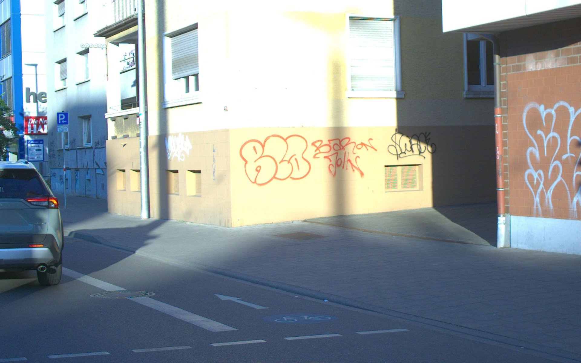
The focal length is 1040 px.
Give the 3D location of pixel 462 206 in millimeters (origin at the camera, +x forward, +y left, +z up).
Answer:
(23538, -3944, -653)

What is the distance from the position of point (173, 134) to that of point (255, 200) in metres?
4.76

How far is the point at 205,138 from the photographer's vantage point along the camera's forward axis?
78.3 feet

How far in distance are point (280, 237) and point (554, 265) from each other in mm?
7142

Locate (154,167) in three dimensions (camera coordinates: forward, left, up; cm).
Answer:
(2693, 348, 26)

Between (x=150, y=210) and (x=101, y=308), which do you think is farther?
(x=150, y=210)

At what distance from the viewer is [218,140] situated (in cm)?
2308

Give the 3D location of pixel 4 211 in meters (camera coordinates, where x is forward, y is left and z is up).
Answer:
(12.15, 3.32, -0.39)

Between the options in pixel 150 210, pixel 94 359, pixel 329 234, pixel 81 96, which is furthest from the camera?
pixel 81 96

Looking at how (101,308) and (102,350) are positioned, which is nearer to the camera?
(102,350)

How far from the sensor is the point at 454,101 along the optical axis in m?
24.2

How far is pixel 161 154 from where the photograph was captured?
2702 cm

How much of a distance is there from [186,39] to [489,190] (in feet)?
26.9

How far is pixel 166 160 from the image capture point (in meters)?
26.5

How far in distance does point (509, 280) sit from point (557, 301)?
5.11 feet

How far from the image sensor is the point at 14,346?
8773 mm

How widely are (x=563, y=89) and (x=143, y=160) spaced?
52.2 feet

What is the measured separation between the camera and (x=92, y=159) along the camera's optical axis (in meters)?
44.6

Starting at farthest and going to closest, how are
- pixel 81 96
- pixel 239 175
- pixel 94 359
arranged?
pixel 81 96, pixel 239 175, pixel 94 359

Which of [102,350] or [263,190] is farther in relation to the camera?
[263,190]

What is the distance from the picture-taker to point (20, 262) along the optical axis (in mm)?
12222

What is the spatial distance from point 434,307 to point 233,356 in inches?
126

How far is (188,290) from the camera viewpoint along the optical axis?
12.8 meters
